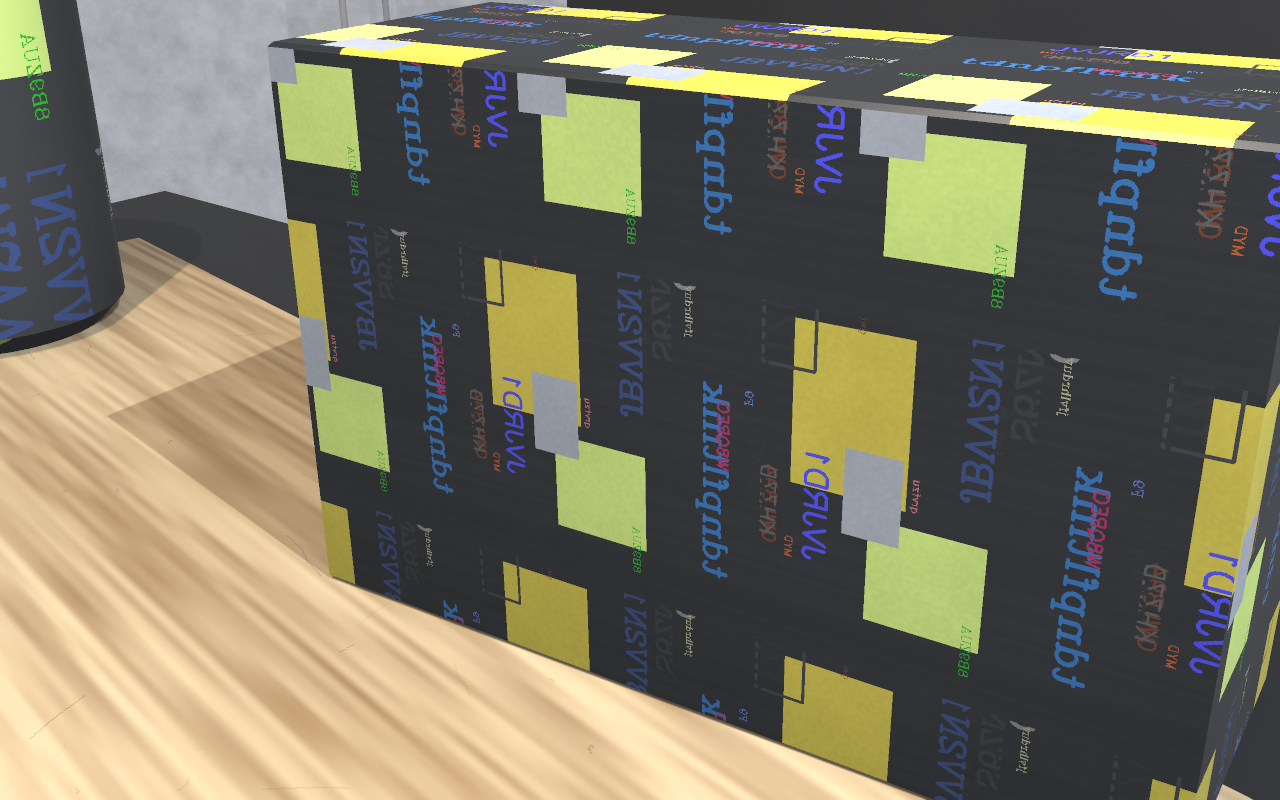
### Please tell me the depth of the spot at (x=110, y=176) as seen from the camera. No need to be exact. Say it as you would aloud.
Two hundred seventy-seven centimetres.

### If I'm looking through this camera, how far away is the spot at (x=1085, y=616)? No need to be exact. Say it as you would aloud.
Eighteen centimetres.

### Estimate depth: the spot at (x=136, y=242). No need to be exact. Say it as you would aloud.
Forty-nine centimetres.

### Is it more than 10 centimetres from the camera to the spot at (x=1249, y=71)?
Yep.

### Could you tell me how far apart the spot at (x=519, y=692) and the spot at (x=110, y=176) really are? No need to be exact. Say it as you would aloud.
Two hundred seventy-nine centimetres.

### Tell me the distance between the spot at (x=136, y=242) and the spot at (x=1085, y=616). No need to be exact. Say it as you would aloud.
Forty centimetres.

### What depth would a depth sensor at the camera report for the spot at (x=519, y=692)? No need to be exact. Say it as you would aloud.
Twenty-four centimetres.

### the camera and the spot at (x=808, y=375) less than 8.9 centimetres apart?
Nope.

